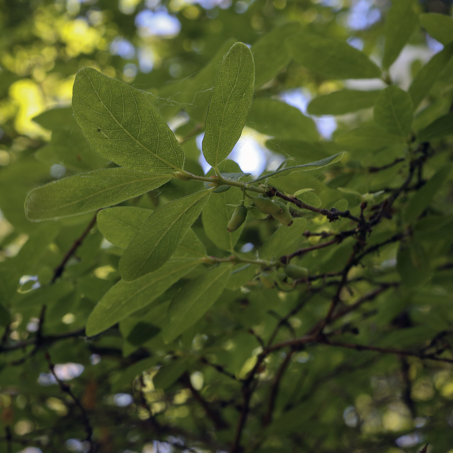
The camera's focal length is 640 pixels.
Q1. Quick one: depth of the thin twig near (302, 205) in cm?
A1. 22.9 cm

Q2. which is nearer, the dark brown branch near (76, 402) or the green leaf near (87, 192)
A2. the green leaf

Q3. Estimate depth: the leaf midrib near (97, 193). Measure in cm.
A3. 22.0 cm

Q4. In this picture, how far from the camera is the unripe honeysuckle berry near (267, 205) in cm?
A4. 22.0 cm

